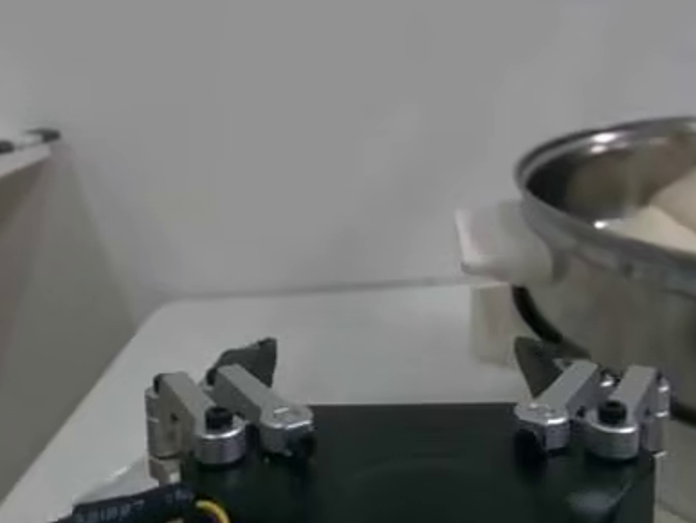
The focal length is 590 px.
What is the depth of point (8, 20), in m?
0.63
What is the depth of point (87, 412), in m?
0.52
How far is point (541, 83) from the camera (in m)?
0.63
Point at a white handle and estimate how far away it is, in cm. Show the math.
Location: (507, 255)
Opposite edges: (461, 251), (539, 239)
Size in pixels = sqrt((539 - 461)^2 + (251 - 239)^2) = 79 px
Physical size: about 4.0 cm
Distance = focal length * physical size / size in pixels = 590 * 4.0 / 79 = 29.9 cm
